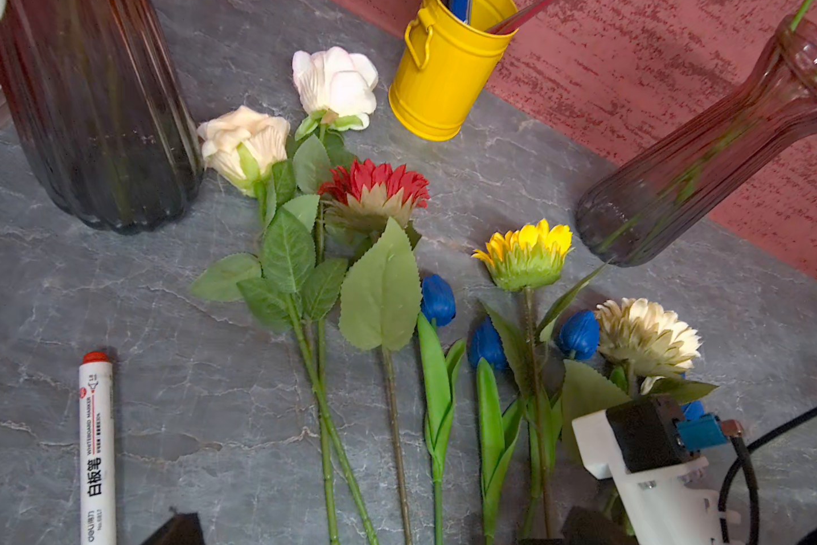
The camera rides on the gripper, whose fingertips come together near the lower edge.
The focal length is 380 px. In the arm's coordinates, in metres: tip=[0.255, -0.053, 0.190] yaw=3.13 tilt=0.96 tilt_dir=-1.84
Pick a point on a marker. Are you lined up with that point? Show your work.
Marker: at (95, 373)
Spot straight below the gripper: (290, 517)
Offset right in the picture ≈ -0.124 m
Offset up in the picture ≈ 0.073 m
Picture right, in the arm's axes = (cos(yaw), sin(yaw)) = (cos(3.13), sin(3.13)) = (-1.000, 0.012)
Picture up, in the arm's axes = (-sin(yaw), cos(yaw)) = (-0.012, -1.000)
Move = offset right × picture right + offset up × picture up = -0.124 × (-1.000, 0.012) + 0.073 × (-0.012, -1.000) = (0.123, -0.074) m
Target = tip + move = (0.255, -0.053) + (0.123, -0.074) = (0.378, -0.127) m
Length of the move = √(0.123² + (-0.074)²) = 0.144 m
Lined up (within 0.02 m)? 0.144 ≥ 0.02, so no
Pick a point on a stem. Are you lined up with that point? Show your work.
Stem: at (387, 356)
Spot straight below the gripper: (290, 517)
Offset right in the picture ≈ 0.065 m
Offset up in the picture ≈ 0.109 m
Picture right, in the arm's axes = (cos(yaw), sin(yaw)) = (cos(3.13), sin(3.13)) = (-1.000, 0.012)
Picture up, in the arm's axes = (-sin(yaw), cos(yaw)) = (-0.012, -1.000)
Move = offset right × picture right + offset up × picture up = 0.065 × (-1.000, 0.012) + 0.109 × (-0.012, -1.000) = (-0.066, -0.108) m
Target = tip + move = (0.255, -0.053) + (-0.066, -0.108) = (0.189, -0.161) m
Length of the move = √((-0.066)² + (-0.108)²) = 0.127 m
Lined up (within 0.02 m)? 0.127 ≥ 0.02, so no
